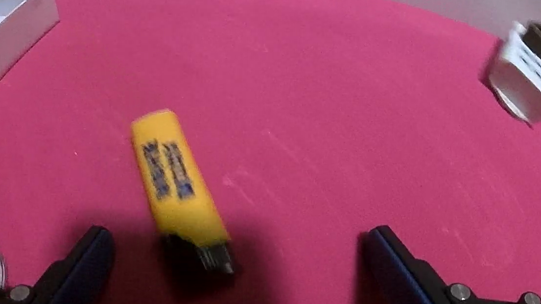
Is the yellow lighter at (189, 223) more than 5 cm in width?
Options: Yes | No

No

